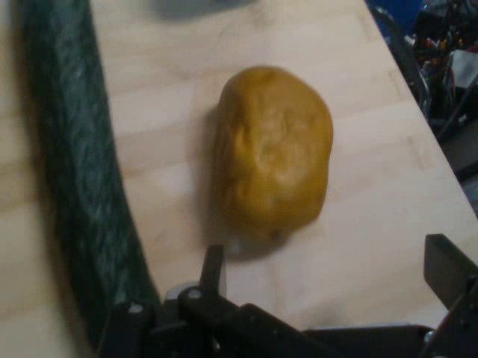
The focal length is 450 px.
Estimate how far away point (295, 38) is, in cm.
29.0
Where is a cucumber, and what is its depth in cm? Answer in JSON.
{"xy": [83, 187], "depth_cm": 20.7}
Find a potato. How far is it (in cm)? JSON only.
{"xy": [272, 153], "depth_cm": 21.4}
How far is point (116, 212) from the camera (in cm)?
20.8
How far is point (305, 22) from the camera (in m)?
0.296
